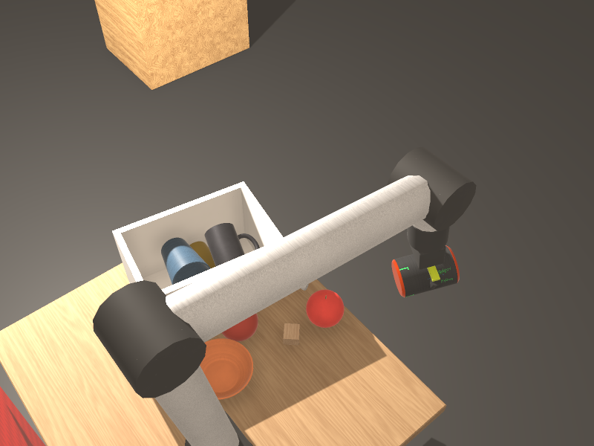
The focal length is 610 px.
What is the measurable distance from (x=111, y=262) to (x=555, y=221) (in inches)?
69.90

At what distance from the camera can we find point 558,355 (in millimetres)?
2098

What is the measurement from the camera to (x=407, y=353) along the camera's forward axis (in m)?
2.098

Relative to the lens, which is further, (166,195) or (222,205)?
(166,195)

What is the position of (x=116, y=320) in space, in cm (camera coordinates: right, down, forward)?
(-19.5, 10.5, 66.6)

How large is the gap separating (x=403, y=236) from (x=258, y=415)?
1390mm

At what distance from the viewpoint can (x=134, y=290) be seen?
0.685 meters

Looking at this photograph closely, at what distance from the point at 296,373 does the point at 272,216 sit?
1.310 metres

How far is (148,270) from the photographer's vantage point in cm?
138.1

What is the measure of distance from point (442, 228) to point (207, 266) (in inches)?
21.06

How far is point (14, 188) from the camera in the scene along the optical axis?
2.597 metres

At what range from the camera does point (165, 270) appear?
140.6 cm

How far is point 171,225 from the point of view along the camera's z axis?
1320 mm

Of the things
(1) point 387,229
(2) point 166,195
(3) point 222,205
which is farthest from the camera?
(2) point 166,195

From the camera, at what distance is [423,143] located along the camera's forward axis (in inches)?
110.71

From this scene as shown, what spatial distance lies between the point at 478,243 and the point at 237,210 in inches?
52.56

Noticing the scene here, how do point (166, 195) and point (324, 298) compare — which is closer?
point (324, 298)

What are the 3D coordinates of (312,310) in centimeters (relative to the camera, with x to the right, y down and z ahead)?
(3.1, 18.0, 127.2)

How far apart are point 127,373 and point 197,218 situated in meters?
0.715

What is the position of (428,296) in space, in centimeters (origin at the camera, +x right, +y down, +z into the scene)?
(48.3, 27.1, 225.2)

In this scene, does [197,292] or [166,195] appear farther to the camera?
[166,195]

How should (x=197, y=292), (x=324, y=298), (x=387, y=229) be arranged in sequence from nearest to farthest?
(x=197, y=292), (x=387, y=229), (x=324, y=298)

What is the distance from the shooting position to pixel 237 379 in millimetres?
1227
